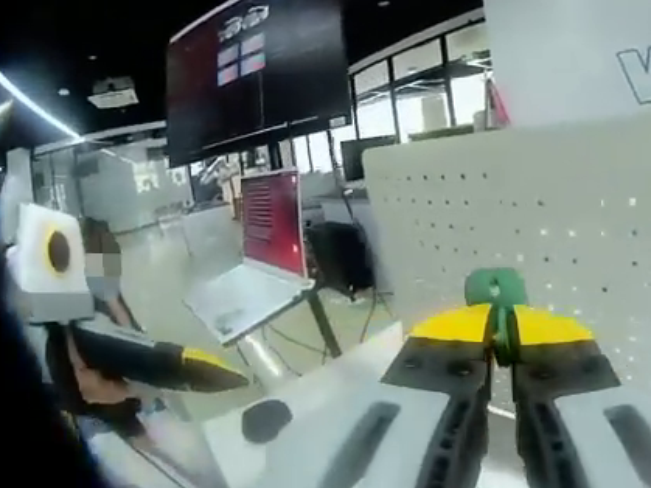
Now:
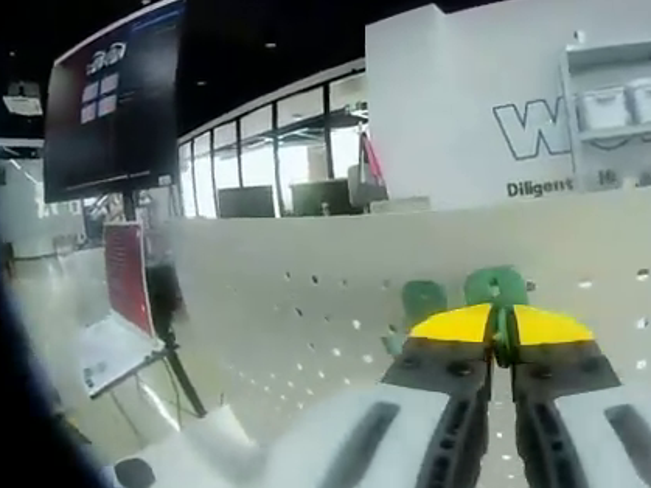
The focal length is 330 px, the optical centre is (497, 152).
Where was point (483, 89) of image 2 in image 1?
[606, 34]
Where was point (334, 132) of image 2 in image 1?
[456, 82]
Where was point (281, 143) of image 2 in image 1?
[398, 96]
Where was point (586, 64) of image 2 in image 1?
out of view
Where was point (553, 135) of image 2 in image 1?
out of view
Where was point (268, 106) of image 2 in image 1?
[383, 61]
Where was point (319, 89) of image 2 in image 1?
[435, 41]
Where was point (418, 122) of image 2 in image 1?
[544, 67]
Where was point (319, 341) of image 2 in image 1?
[584, 225]
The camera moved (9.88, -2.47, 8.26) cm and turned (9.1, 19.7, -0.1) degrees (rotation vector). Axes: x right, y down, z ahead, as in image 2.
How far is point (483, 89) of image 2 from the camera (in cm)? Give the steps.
Same point in image 1: (606, 34)
Lens distortion: too large to triangulate
Estimated depth ≈ 274.7 cm
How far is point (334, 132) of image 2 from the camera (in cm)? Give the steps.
Same point in image 1: (456, 82)
Lens distortion: too large to triangulate
Estimated depth ≈ 374.1 cm
